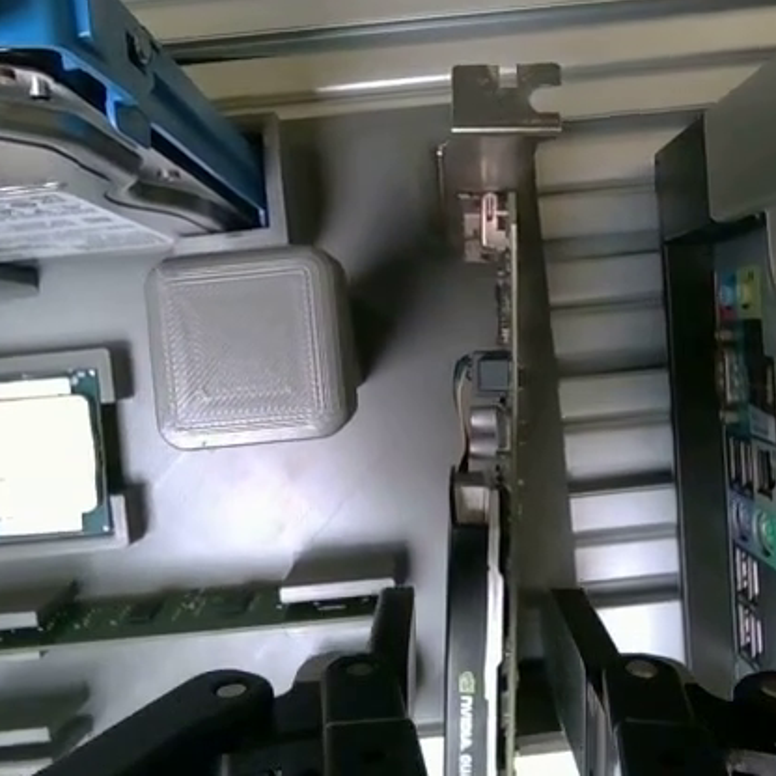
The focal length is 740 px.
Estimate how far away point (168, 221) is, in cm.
19.1
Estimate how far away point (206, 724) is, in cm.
8.6
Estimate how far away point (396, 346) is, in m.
0.25
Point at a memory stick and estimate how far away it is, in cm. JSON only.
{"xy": [114, 618], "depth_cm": 23.3}
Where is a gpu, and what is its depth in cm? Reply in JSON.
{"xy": [484, 441], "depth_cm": 16.5}
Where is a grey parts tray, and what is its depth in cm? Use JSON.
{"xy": [394, 254], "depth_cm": 24.9}
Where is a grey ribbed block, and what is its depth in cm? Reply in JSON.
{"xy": [250, 344], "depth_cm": 10.9}
